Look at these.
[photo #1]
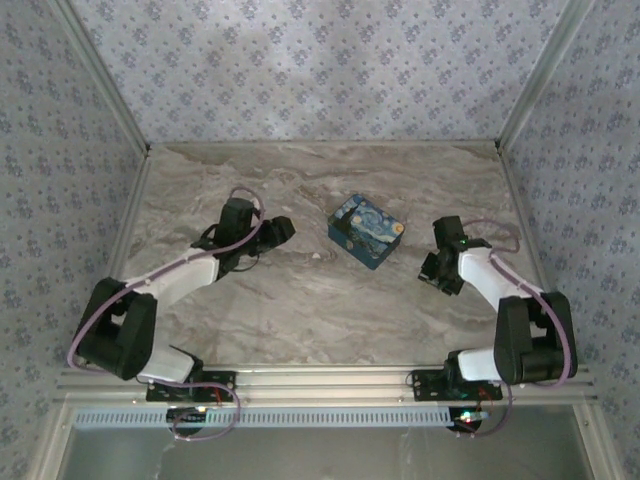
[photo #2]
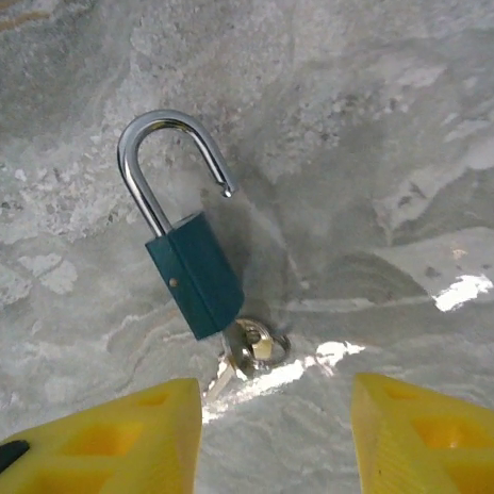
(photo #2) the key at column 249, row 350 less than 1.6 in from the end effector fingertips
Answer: Yes
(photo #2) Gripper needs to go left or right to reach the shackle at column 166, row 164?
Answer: left
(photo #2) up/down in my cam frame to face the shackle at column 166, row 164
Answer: up
